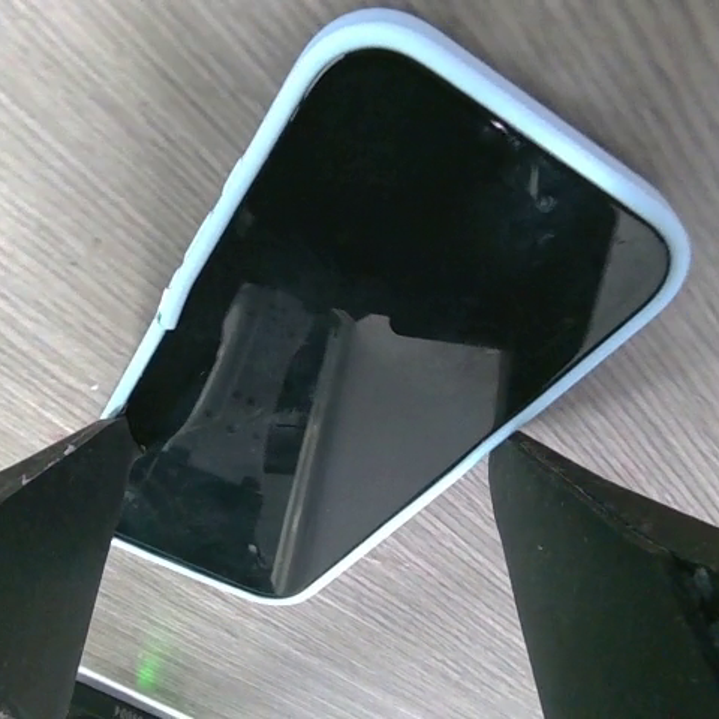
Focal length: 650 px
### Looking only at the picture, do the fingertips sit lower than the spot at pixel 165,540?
no

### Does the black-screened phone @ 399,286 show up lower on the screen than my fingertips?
no

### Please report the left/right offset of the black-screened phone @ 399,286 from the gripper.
right 1.8 cm

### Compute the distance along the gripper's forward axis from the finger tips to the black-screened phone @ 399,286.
0.7 cm

